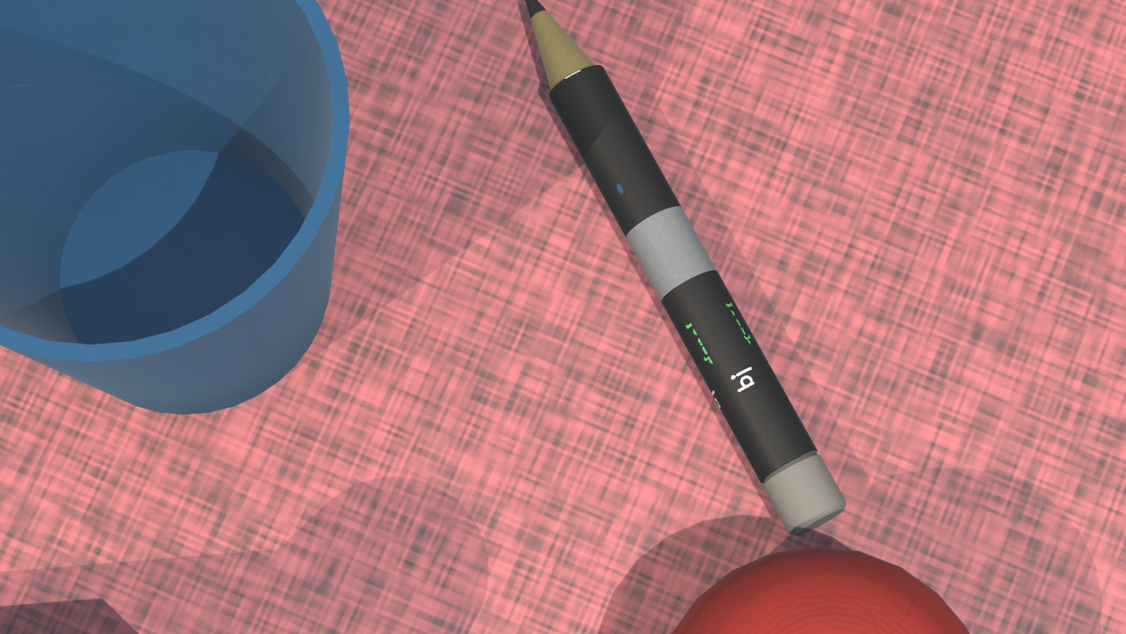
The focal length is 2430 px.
The real-world distance between the marker near 687,282 and the cup near 169,192 is approximately 4 inches.
The real-world distance between the spot at pixel 798,102 and the spot at pixel 298,243 is approximately 6 inches.
The real-world distance between the spot at pixel 134,431 and the spot at pixel 391,389 is approximately 2 inches.
